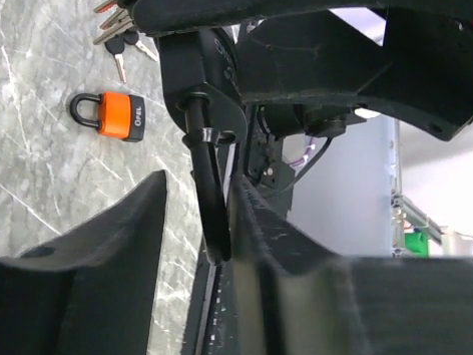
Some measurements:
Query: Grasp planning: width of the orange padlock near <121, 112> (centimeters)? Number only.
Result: 4.1
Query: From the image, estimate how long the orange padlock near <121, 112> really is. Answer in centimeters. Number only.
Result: 7.2
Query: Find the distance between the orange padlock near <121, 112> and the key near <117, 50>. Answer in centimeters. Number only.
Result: 7.6
